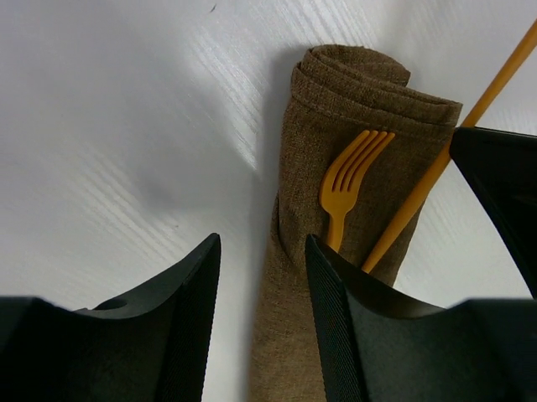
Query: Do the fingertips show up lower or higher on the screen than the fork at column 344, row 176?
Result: The fingertips are lower in the image.
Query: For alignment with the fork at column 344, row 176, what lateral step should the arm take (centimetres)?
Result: For the fork at column 344, row 176: 4.0 centimetres right.
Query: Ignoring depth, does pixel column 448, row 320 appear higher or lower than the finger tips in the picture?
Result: Pixel column 448, row 320 is lower in the picture.
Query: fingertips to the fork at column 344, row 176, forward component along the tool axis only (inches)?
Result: Approx. 1.1 inches.
